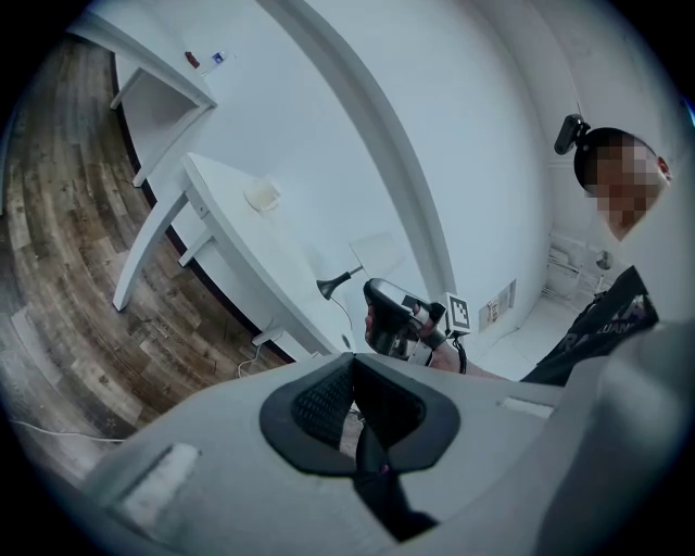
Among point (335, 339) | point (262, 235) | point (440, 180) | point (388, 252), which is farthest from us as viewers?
point (440, 180)

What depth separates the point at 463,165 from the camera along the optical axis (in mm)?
729

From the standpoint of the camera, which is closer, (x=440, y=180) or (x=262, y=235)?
(x=262, y=235)

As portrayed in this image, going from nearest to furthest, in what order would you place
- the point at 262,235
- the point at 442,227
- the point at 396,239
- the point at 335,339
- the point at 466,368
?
the point at 466,368 < the point at 262,235 < the point at 335,339 < the point at 442,227 < the point at 396,239

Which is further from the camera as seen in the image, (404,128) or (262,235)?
(404,128)

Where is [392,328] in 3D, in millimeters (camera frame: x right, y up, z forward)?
(73, -91, 261)

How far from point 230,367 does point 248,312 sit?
1.234 feet

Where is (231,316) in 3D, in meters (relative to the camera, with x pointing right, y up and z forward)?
(-0.795, -0.292, 0.968)

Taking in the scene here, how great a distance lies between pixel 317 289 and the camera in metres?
0.633

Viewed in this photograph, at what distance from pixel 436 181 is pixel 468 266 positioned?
2.031ft

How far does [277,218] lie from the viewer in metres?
0.627

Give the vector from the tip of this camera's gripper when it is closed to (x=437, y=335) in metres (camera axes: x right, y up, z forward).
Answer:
(0.130, -0.043, 0.121)

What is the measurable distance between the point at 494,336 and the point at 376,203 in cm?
199.2

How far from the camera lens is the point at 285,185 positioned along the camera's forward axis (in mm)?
766

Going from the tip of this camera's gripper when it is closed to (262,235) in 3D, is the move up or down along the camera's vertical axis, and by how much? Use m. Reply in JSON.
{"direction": "up", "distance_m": 0.160}

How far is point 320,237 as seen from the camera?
0.903m

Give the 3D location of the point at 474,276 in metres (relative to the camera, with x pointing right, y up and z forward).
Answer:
(0.914, -0.019, 1.032)

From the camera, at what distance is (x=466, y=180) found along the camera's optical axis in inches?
30.15

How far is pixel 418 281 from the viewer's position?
1.124m

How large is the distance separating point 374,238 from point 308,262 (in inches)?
12.45

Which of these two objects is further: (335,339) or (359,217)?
(359,217)

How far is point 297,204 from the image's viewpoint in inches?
32.08

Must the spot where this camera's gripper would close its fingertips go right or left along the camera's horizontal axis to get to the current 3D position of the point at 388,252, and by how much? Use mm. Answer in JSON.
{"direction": "right", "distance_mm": 140}

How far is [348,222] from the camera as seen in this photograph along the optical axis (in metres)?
0.898

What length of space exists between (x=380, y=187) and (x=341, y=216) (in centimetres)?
27.8

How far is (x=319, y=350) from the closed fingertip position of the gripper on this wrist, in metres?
0.432

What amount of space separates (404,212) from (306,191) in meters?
0.572
